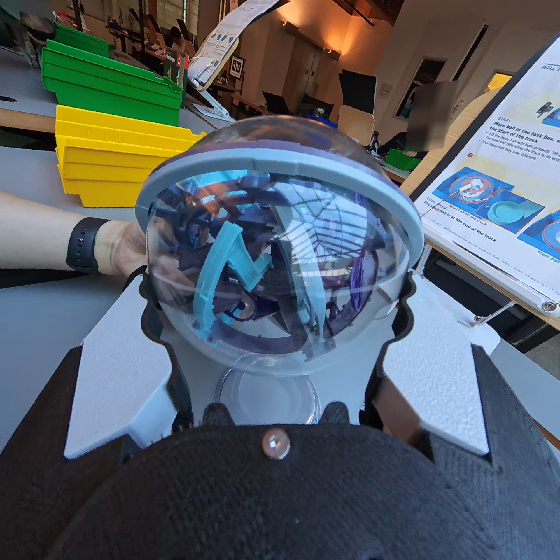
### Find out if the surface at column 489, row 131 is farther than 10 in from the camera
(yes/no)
Yes.

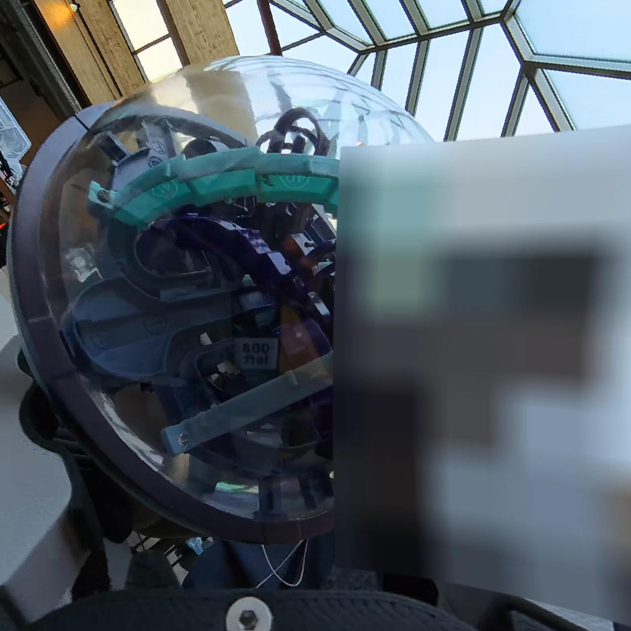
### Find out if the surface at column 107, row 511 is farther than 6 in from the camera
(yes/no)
Yes.

